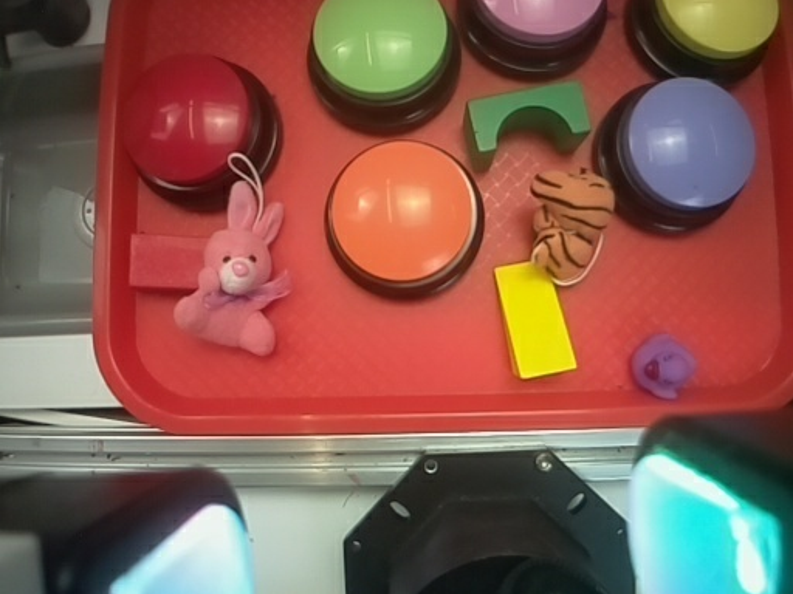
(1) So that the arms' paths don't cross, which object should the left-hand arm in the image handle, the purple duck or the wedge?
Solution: the wedge
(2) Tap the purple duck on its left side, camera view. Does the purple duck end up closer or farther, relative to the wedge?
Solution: farther
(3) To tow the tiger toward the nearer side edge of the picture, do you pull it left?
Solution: no
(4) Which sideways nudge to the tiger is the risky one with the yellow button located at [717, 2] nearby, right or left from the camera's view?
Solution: right
